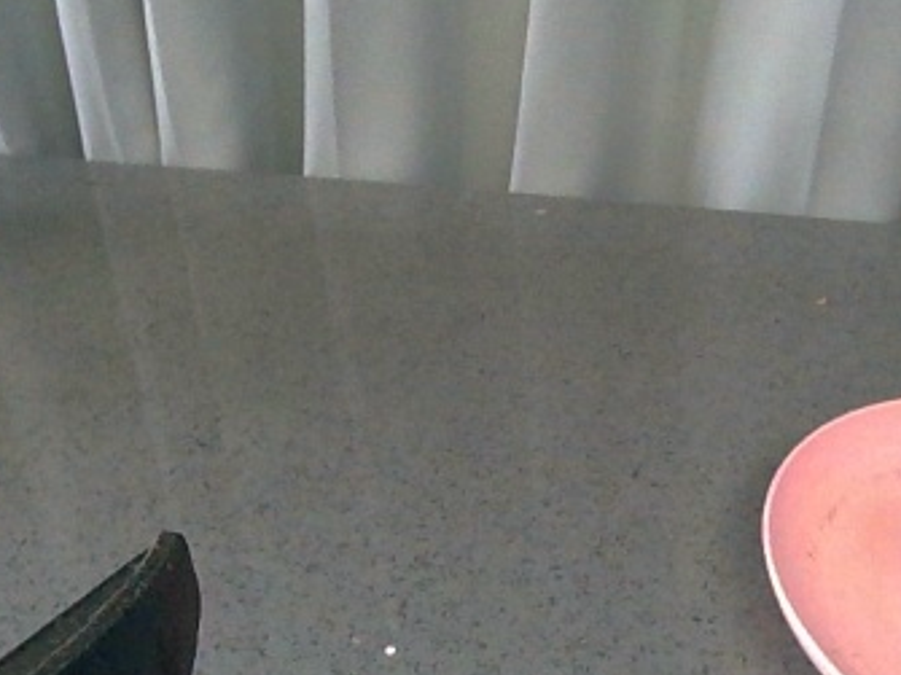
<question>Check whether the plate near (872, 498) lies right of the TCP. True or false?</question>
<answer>True.</answer>
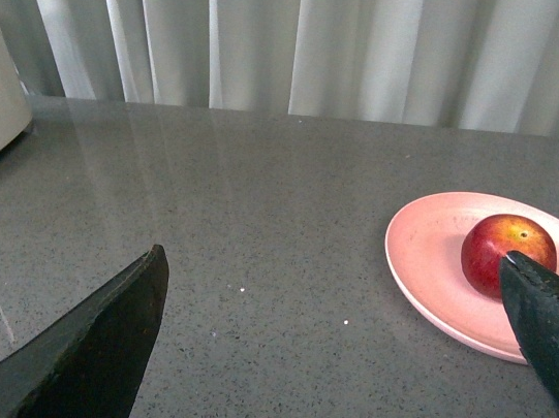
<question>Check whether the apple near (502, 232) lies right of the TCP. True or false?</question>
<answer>True.</answer>
